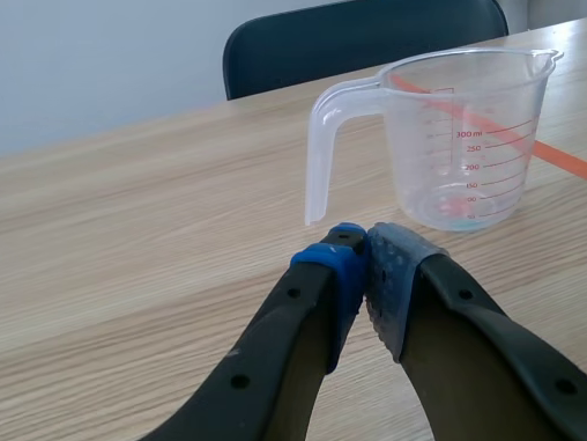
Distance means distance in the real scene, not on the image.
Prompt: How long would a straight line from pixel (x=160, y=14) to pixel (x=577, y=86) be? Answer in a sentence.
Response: The vector from pixel (x=160, y=14) to pixel (x=577, y=86) has a length of 35.3 in.

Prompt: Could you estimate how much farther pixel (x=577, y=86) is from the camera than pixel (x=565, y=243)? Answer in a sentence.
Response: The depth gap between pixel (x=565, y=243) and the farther pixel (x=577, y=86) is 8.1 in.

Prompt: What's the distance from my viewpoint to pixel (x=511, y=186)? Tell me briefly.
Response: Along the camera's viewing axis, pixel (x=511, y=186) is 9.5 in out.

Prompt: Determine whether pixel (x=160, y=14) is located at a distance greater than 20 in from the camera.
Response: Yes

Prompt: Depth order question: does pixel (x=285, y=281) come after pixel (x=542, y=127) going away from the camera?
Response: No

